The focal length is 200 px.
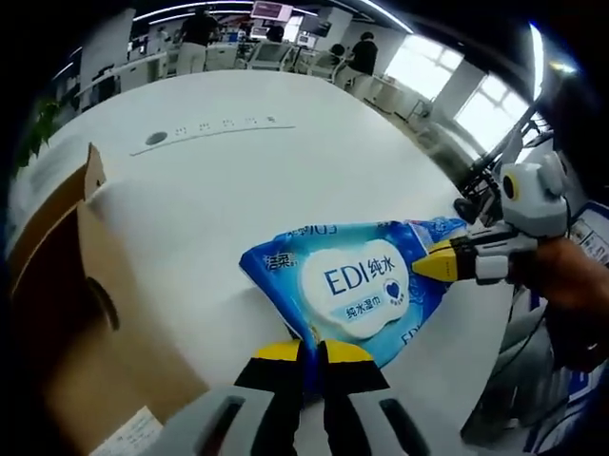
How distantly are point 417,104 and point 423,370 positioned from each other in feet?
15.256

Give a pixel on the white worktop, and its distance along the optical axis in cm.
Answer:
(247, 180), 22.1 cm

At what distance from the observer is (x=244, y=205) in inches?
7.94

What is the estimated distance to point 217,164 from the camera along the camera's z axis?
22.0 cm

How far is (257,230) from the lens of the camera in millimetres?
191

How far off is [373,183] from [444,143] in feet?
5.813

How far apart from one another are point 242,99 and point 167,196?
0.334m

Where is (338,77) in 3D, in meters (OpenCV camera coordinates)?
(0.358, -2.515, 2.143)

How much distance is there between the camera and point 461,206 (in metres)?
0.381

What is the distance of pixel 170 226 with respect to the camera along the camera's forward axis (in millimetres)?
161

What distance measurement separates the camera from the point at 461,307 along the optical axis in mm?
232

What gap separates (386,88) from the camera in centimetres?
289.7

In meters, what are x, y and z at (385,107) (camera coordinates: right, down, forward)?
(1.482, -2.888, 3.197)

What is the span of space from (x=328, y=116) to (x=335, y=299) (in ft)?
1.484

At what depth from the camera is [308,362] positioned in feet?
0.326

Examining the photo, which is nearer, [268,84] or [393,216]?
[393,216]

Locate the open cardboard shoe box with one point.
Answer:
(66, 313)

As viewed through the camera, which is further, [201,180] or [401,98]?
[401,98]

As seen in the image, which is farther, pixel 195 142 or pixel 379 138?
pixel 379 138
